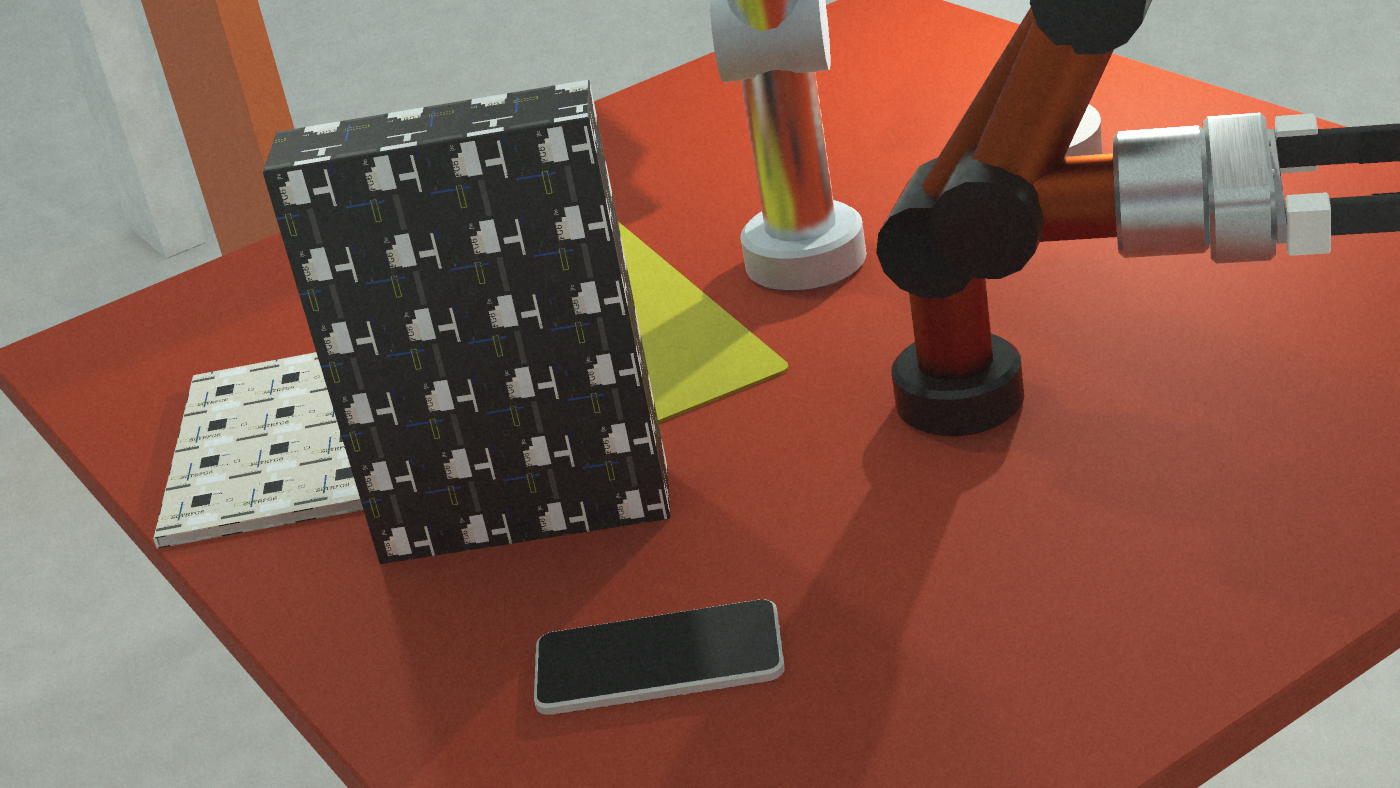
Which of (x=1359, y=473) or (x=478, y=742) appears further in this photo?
(x=1359, y=473)

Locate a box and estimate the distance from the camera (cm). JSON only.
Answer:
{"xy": [474, 320], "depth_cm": 121.1}

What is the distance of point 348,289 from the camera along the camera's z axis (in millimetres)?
1197

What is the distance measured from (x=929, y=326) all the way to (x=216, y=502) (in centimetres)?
49.8

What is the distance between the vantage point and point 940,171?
124.4cm

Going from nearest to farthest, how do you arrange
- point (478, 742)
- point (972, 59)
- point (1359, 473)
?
point (478, 742)
point (1359, 473)
point (972, 59)

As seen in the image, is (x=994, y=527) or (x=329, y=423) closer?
(x=994, y=527)

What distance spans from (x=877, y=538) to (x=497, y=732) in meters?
0.264

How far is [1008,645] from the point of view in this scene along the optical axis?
113.3 centimetres

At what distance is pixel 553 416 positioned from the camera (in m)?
1.248

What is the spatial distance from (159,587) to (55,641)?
0.161 metres

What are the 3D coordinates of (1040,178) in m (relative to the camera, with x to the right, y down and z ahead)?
(0.199, -0.126, 1.183)

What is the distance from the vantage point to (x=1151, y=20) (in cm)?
407.3

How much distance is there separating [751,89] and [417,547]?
0.420m

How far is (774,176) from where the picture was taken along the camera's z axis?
58.67 inches

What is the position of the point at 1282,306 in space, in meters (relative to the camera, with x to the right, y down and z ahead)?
(0.401, -0.060, 1.393)

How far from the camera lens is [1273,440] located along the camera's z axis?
126.0cm

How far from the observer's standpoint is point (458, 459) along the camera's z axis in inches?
49.65
